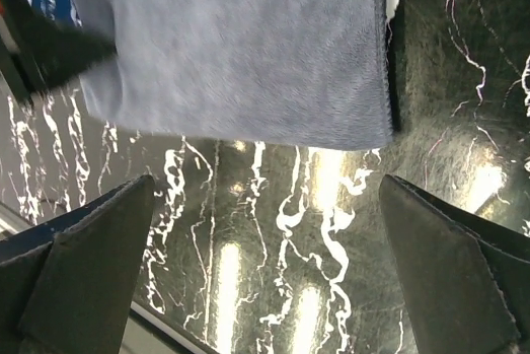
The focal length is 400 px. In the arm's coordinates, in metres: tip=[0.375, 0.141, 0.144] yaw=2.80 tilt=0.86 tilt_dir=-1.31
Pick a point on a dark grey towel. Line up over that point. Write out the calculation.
Dark grey towel: pixel (242, 8)
Spot straight below the gripper: (381, 126)
Offset right in the picture ≈ -0.107 m
Offset up in the picture ≈ 0.081 m
Picture right, in the arm's axes = (cos(yaw), sin(yaw)) = (cos(2.80), sin(2.80)) = (-0.942, 0.335)
Picture up, in the arm's axes = (-sin(yaw), cos(yaw)) = (-0.335, -0.942)
Move = offset right · picture right + offset up · picture up = -0.107 · (-0.942, 0.335) + 0.081 · (-0.335, -0.942) = (0.074, -0.112) m
Goal = tip + move = (0.375, 0.141) + (0.074, -0.112) = (0.449, 0.029) m
Length of the move = √(0.074² + (-0.112)²) = 0.134 m
Lined up to begin with (within 0.02 m)? 0.134 ≥ 0.02, so no
